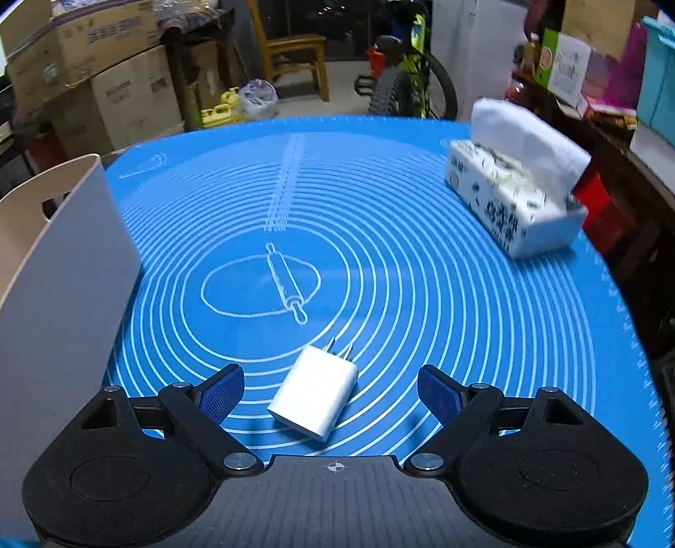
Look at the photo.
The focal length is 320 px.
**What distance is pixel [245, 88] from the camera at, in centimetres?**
149.0 centimetres

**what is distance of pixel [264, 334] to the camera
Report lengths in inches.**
8.2 inches

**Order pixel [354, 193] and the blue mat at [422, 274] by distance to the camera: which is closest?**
the blue mat at [422, 274]

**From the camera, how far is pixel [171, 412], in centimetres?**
7.0 centimetres

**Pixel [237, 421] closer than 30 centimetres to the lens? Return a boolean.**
true

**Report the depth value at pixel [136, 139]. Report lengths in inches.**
30.4 inches

